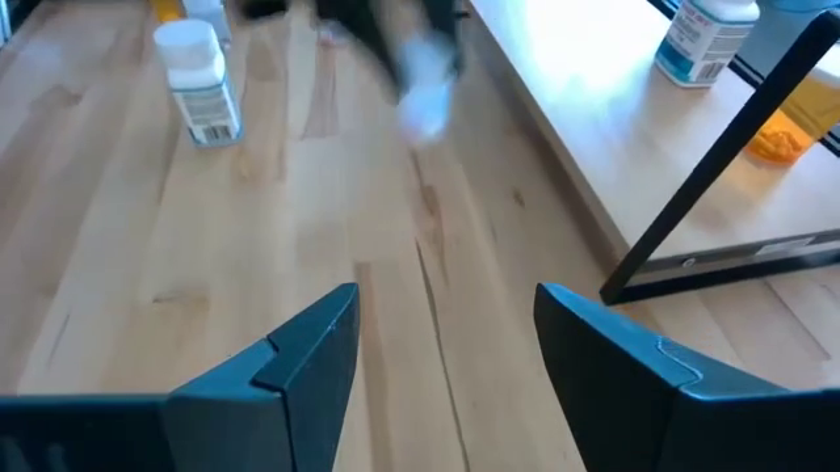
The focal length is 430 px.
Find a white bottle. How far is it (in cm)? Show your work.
Position in the image: (185, 37)
Edge pixels: (172, 91), (226, 73)
Size in pixels = √((226 - 172)² + (91 - 73)²) = 57 px
Actual size ≈ 3.8 cm
Distance from the camera = focal length · actual size / size in pixels = 430 · 3.8 / 57 = 28.7 cm
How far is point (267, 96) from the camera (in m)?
0.387
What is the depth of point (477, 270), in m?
0.277
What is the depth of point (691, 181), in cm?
18.6
